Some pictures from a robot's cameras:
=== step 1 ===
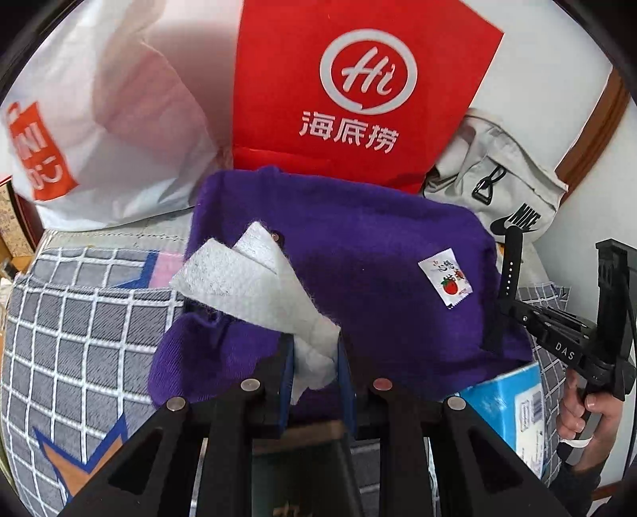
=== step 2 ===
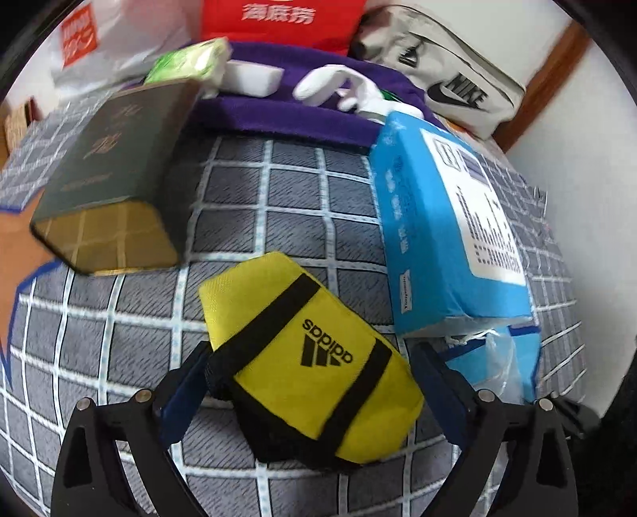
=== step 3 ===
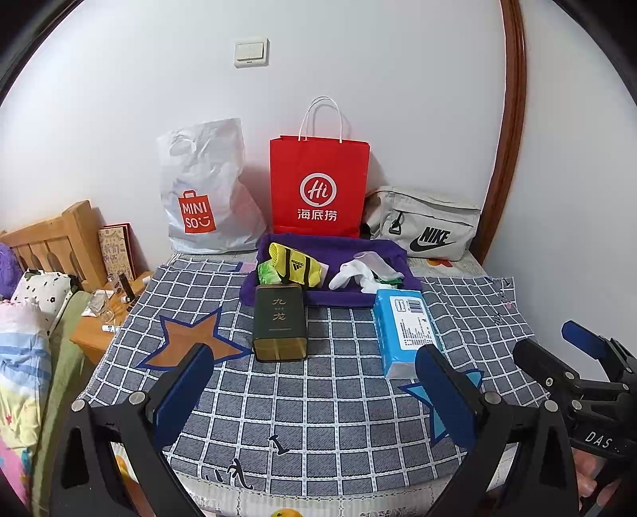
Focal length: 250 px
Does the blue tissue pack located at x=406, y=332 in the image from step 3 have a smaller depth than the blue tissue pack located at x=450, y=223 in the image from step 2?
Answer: No
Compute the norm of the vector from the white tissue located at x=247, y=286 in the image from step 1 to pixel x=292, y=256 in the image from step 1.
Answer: 122 mm
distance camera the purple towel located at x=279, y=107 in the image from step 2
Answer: 150 mm
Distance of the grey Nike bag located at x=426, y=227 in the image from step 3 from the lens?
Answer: 587 mm
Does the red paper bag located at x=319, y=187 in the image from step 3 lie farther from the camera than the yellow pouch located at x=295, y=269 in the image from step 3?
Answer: Yes
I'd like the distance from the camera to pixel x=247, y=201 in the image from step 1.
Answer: 223 mm
